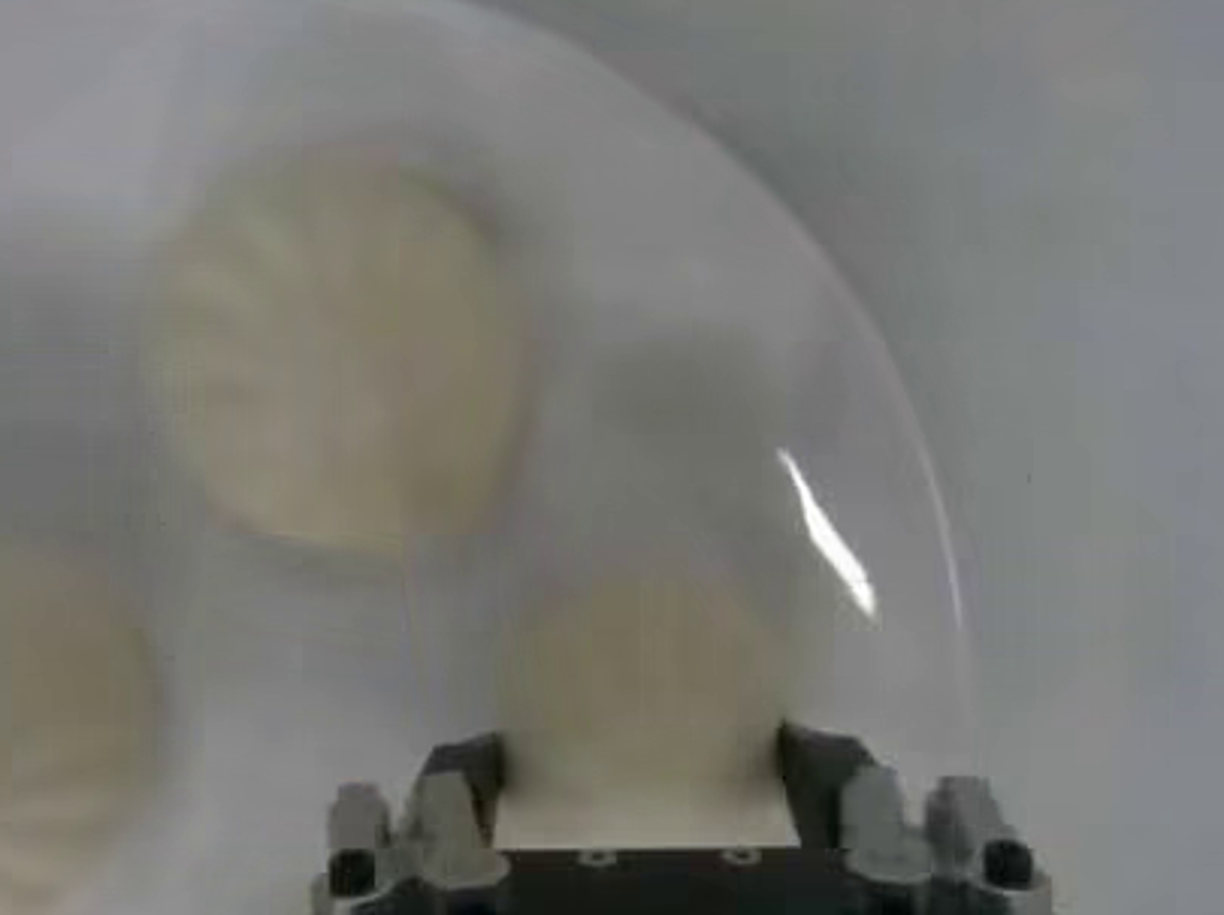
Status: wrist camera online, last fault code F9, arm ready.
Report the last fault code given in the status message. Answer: The last fault code is F9.
Does the cream-white dough buns seen at column 340, row 342 surpass 0.033 metres in width? Write 1 for yes and 0 for no. Answer: 1
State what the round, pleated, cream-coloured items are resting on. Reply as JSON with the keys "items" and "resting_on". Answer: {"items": "round, pleated, cream-coloured items", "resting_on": "shiny white round plate"}
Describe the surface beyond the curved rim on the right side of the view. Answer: A plain, pale grey surface.
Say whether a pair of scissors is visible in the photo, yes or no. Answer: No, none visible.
